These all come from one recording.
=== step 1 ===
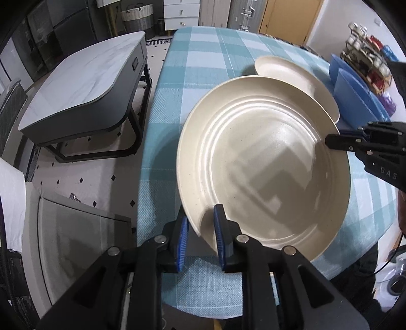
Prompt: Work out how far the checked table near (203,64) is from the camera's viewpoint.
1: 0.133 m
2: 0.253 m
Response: 2

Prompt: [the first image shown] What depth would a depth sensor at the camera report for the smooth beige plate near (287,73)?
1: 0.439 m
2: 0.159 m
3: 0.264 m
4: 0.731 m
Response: 3

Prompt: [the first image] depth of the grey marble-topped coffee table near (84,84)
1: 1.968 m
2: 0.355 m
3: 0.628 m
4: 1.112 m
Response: 2

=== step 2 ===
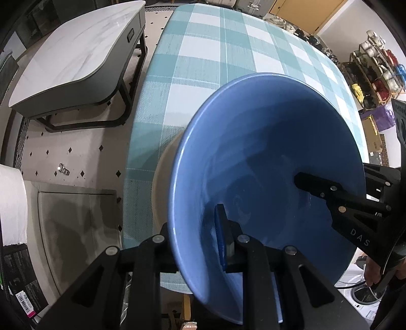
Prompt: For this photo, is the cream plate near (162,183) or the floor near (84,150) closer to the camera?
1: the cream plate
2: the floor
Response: 1

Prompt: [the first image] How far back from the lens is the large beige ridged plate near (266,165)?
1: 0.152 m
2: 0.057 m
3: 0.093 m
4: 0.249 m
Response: 1

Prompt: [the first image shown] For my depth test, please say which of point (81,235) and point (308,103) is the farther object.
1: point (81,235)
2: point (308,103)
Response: 1

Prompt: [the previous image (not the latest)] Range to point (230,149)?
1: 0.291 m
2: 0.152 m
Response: 2

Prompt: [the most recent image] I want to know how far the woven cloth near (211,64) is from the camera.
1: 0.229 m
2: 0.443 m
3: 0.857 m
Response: 1

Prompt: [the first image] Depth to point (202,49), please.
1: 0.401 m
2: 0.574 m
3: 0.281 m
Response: 3

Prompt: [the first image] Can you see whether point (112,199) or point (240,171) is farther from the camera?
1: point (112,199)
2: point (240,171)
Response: 1

